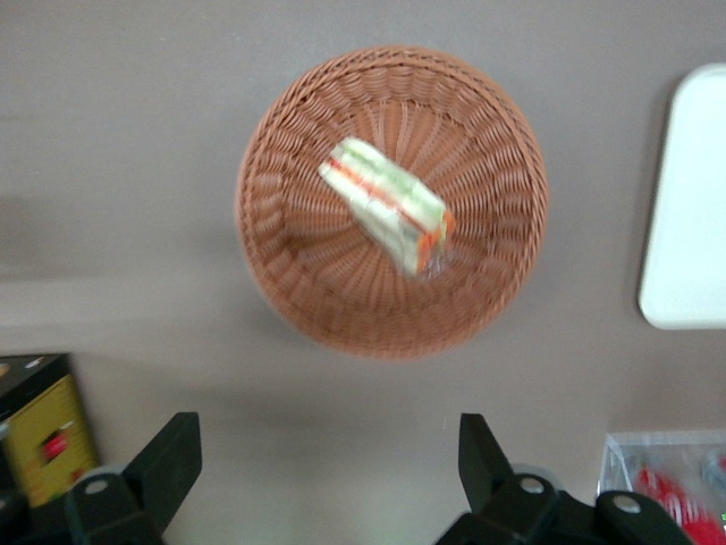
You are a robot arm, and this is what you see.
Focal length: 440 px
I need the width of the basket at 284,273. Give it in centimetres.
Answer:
Approx. 28.8 centimetres
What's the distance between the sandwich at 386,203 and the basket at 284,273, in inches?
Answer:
Approx. 5.7 inches
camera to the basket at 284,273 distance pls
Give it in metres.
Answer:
Approx. 0.454 metres
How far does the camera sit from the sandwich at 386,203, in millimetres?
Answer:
Approx. 366 millimetres
